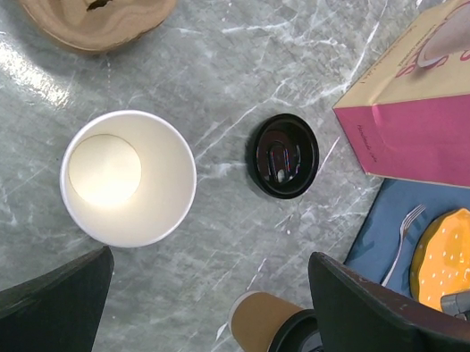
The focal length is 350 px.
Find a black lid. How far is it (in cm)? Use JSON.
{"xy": [282, 155], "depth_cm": 38.8}
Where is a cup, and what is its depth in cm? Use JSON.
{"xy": [128, 174], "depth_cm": 31.1}
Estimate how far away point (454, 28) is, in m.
0.371
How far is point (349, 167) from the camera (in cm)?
45.6
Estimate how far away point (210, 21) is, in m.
0.325
